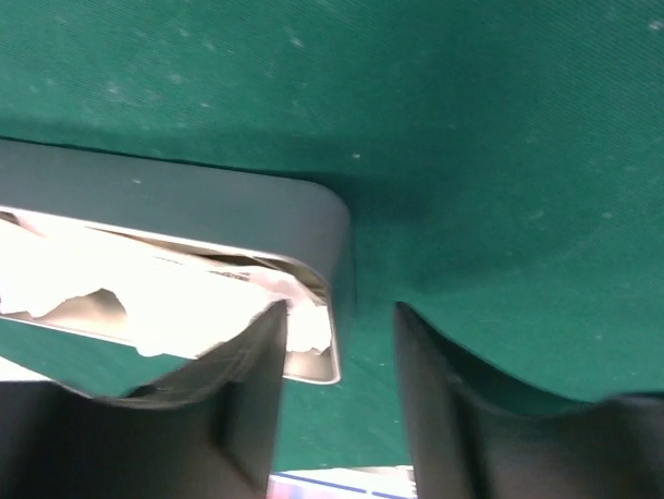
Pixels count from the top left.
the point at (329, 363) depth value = 0.17 m
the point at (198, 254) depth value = 0.14 m
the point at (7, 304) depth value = 0.21 m
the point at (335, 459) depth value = 0.37 m
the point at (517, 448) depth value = 0.05 m
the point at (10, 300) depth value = 0.20 m
